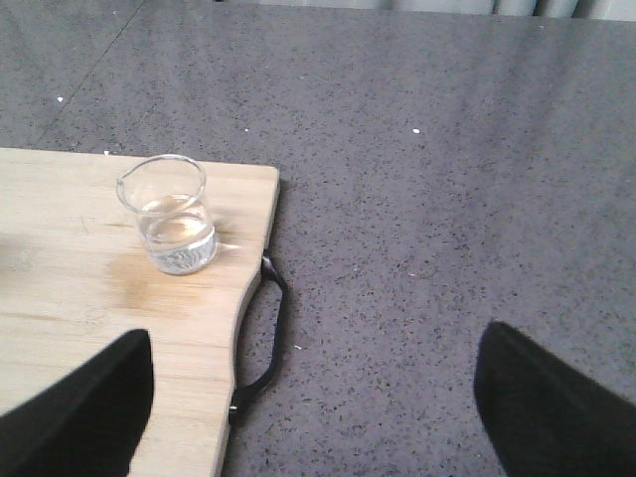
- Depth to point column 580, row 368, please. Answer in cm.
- About 28.8 centimeters.
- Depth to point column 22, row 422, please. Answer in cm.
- About 7.5 centimeters.
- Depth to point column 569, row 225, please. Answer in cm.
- About 36.5 centimeters.
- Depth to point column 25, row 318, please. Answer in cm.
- About 28.5 centimeters.
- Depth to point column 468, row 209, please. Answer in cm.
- About 37.6 centimeters.
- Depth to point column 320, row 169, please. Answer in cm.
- About 40.6 centimeters.
